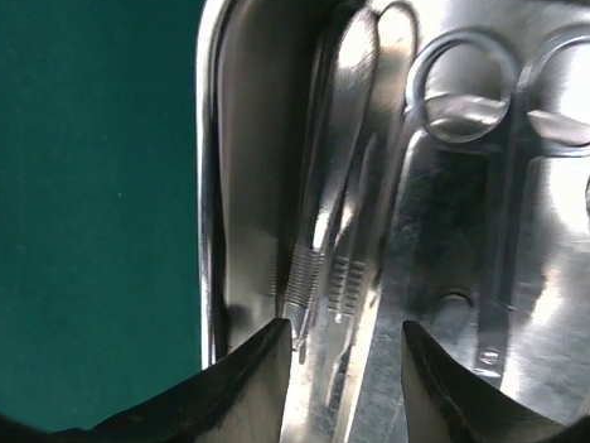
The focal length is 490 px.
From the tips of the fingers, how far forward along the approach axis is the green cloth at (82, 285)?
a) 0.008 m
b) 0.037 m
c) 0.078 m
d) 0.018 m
b) 0.037 m
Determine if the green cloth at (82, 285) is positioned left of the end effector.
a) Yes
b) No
a) Yes
